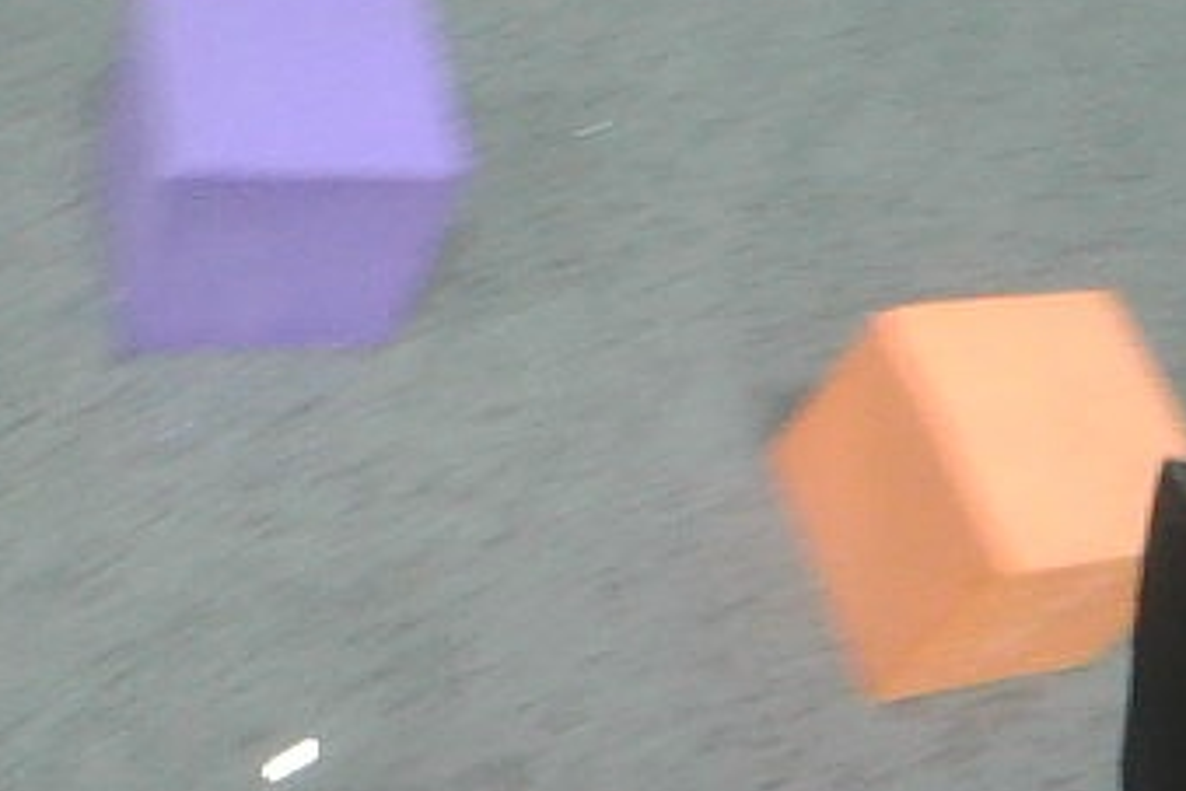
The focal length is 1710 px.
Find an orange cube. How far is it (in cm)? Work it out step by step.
Location: (967, 477)
Edges: (813, 557), (1182, 406)
Size in pixels = √((1182 - 813)² + (557 - 406)²) = 399 px
True size ≈ 8.4 cm
Depth = focal length × true size / size in pixels = 1710 × 8.4 / 399 = 36.0 cm
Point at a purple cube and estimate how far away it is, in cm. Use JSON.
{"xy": [292, 155], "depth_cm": 33.4}
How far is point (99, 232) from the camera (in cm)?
38.3
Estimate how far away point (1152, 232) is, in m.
0.490
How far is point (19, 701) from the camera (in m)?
0.311
